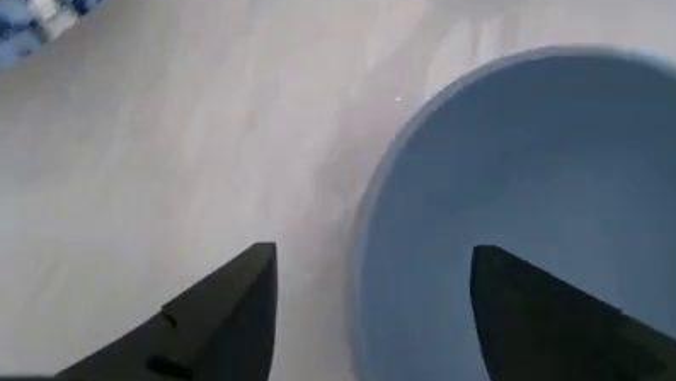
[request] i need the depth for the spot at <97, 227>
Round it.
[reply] 20 cm
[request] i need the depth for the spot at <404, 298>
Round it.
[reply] 18 cm
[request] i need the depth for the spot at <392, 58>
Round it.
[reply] 23 cm
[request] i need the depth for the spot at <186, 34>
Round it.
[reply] 22 cm
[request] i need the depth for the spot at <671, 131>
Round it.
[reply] 18 cm
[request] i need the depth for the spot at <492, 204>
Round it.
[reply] 19 cm
